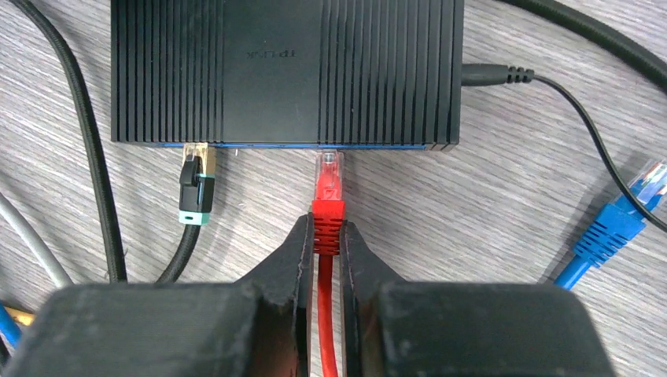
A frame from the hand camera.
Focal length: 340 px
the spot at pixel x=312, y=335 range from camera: 16.0 centimetres
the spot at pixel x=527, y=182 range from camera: 13.9 centimetres
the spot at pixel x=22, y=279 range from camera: 18.7 centimetres
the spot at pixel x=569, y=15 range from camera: 13.2 centimetres
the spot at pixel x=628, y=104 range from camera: 13.1 centimetres
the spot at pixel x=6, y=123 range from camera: 18.4 centimetres
